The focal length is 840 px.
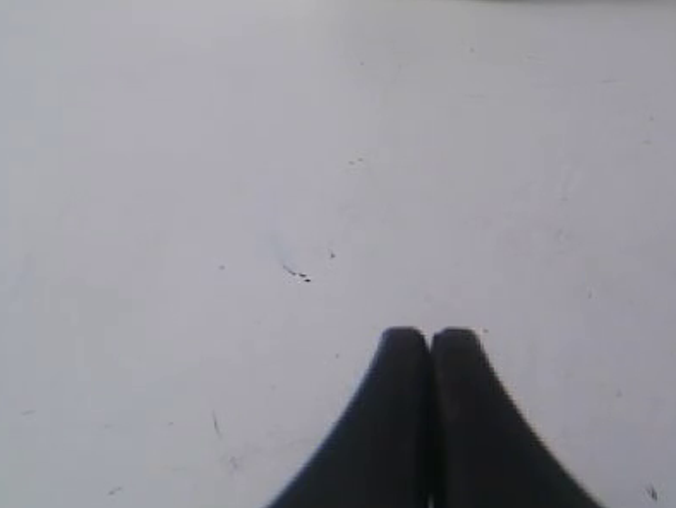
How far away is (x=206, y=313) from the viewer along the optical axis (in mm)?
321

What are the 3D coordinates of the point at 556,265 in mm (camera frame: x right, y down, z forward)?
(87, 5, 331)

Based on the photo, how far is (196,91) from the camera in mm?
429

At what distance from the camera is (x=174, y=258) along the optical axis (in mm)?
342

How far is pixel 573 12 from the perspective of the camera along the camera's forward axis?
0.473 m

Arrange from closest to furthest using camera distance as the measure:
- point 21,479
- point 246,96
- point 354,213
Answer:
point 21,479
point 354,213
point 246,96

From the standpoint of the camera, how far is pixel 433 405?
0.095 metres

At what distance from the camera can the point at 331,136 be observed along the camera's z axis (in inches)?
15.64

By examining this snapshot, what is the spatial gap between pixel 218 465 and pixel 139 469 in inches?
0.94

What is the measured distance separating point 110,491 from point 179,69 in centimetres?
24.0

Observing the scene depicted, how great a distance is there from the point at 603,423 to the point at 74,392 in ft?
0.575

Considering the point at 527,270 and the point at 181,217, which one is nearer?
the point at 527,270

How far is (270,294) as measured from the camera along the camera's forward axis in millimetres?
326

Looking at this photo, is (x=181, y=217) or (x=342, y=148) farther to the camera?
(x=342, y=148)

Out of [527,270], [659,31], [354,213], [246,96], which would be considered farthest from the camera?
[659,31]

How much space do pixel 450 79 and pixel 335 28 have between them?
0.266 feet

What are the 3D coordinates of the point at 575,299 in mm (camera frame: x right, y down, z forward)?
(90, 17, 317)

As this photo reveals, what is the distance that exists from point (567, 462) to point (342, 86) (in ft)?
0.755

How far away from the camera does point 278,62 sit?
446mm

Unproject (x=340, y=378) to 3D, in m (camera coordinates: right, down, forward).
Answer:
(0.001, 0.042, 0.297)

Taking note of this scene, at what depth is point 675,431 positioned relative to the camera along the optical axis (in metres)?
0.274

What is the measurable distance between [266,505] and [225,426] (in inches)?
1.24

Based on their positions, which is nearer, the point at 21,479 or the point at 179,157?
the point at 21,479
